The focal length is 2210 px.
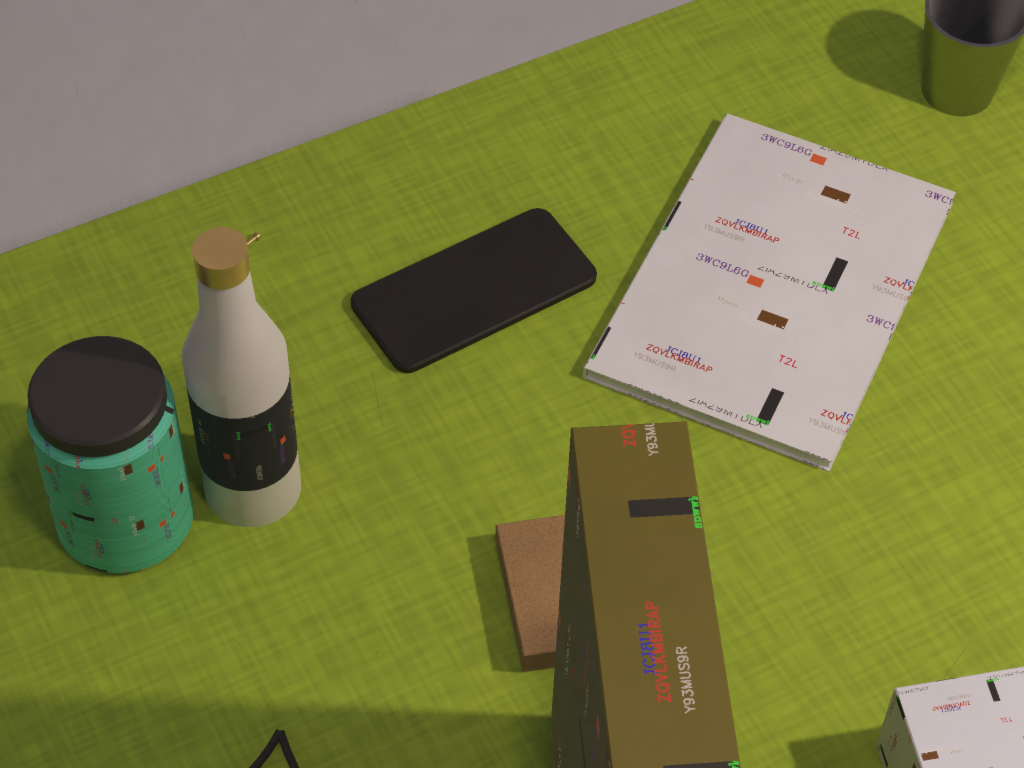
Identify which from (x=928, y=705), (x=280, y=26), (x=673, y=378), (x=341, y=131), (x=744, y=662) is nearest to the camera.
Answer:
(x=928, y=705)

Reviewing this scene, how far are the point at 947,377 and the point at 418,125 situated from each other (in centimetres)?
41.0

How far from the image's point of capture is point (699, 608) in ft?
3.209

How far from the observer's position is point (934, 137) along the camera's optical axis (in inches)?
61.30

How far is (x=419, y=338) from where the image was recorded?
1.433 m

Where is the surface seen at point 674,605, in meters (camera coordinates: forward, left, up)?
(0.979, -0.072, -0.098)

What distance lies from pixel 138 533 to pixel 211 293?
180mm

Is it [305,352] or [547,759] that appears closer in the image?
[547,759]

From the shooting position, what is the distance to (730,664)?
1.303 m

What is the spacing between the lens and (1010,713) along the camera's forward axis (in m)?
1.209

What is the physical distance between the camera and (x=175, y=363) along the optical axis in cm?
142.7

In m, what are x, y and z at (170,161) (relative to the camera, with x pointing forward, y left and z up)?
(2.657, 0.411, 0.268)

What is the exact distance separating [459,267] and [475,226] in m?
0.045

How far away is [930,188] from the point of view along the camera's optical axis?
1.513 m

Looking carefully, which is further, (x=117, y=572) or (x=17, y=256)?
(x=17, y=256)

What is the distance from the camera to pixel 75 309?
4.765 ft

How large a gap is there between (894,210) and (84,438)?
58.8 centimetres
